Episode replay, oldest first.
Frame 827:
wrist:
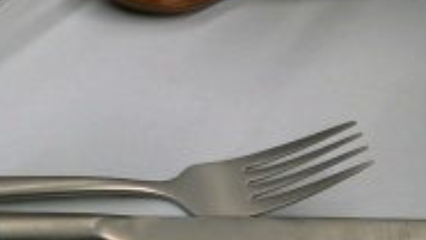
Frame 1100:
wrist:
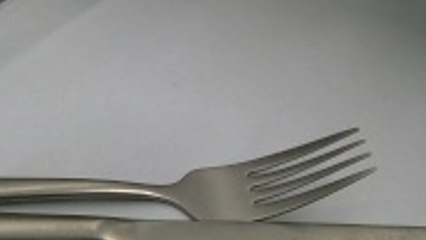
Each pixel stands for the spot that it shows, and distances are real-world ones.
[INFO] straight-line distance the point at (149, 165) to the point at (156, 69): 2.0 inches.
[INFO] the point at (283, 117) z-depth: 8.0 inches.
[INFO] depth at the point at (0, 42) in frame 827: 8.0 inches.
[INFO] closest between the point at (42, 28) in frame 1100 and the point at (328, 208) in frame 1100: The point at (328, 208) in frame 1100.
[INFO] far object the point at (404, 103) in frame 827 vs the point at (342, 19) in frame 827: The point at (342, 19) in frame 827.
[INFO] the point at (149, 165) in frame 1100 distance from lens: 6.9 inches.
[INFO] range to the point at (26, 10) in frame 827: 8.6 inches.
